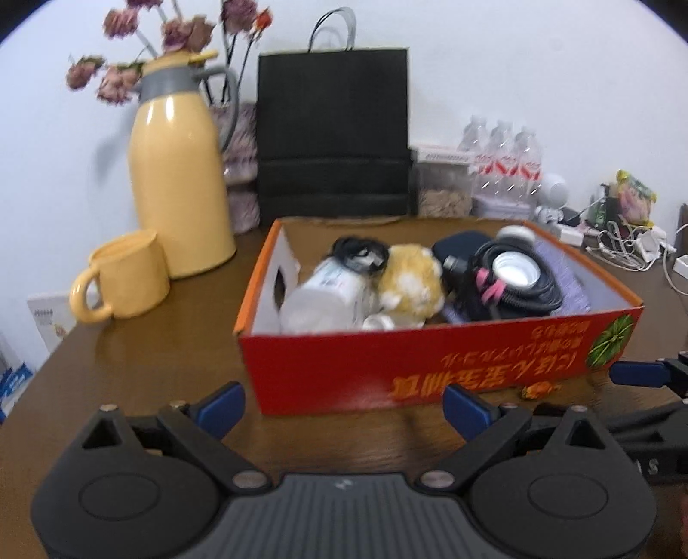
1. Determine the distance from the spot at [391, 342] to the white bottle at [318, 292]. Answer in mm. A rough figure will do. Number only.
68
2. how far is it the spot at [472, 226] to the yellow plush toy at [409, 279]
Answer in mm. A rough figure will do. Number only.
189
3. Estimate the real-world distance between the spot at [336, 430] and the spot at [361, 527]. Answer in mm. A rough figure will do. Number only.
156
